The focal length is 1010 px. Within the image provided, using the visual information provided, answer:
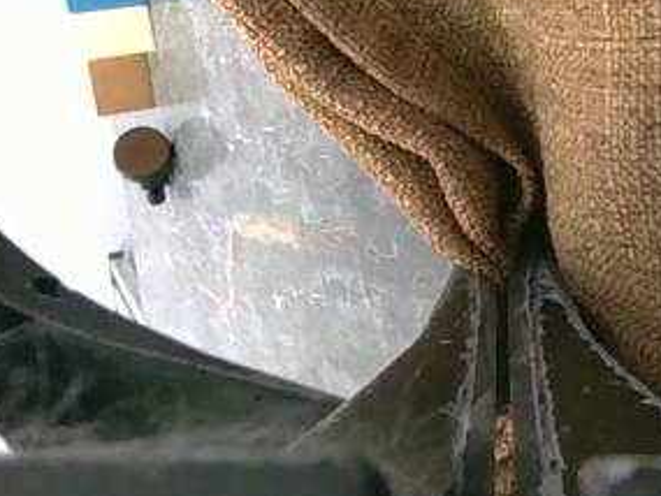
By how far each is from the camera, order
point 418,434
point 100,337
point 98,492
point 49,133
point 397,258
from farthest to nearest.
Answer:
1. point 49,133
2. point 397,258
3. point 100,337
4. point 418,434
5. point 98,492

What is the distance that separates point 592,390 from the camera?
0.092m

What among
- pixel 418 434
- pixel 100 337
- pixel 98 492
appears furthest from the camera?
pixel 100 337

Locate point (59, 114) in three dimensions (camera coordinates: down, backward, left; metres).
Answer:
(-0.081, -0.633, 0.157)

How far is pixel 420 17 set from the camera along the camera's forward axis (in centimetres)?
12.6

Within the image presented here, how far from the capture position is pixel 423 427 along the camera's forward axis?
8.6 cm

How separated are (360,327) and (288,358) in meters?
0.076

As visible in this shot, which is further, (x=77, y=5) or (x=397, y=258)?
(x=77, y=5)

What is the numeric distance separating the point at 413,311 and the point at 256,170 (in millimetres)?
114

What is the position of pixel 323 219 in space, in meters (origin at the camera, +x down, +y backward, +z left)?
(-0.008, -0.283, 0.001)

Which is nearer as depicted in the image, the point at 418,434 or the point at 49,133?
the point at 418,434

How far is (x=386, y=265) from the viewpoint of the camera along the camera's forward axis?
0.811ft

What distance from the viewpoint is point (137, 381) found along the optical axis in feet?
0.690

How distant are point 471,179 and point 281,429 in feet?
0.286

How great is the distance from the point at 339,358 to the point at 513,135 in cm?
17.3

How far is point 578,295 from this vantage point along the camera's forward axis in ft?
0.393

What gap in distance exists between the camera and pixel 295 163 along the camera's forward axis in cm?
29.3

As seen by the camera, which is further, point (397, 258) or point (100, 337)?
point (397, 258)

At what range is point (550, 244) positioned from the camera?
0.448 feet

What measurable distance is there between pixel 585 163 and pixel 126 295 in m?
0.574

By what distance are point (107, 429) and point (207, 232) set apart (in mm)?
206

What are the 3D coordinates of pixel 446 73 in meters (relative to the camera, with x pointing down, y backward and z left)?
(-0.023, -0.129, -0.015)

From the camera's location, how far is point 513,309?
0.120m
